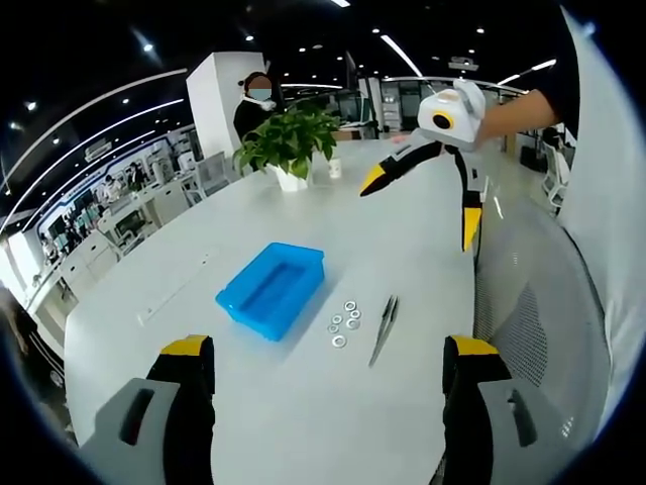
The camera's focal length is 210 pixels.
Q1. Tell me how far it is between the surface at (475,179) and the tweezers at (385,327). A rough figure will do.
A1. ~233 millimeters.

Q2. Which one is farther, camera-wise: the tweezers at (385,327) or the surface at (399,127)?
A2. The surface at (399,127).

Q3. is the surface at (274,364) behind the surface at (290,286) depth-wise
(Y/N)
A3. N.

